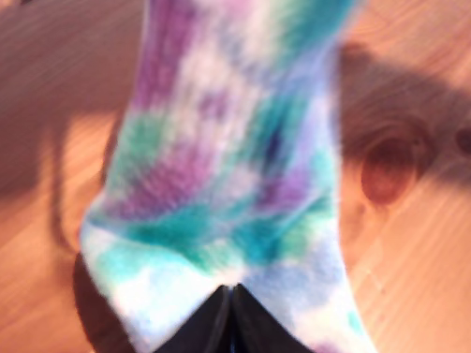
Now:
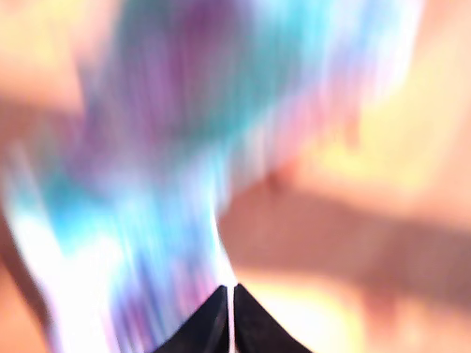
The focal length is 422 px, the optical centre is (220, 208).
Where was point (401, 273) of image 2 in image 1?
out of view
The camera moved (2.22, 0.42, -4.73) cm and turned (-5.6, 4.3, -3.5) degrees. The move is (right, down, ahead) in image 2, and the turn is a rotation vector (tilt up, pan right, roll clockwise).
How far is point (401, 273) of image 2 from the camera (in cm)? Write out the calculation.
Match in image 1: out of view, so can't triangulate
Depth ≈ 20.5 cm
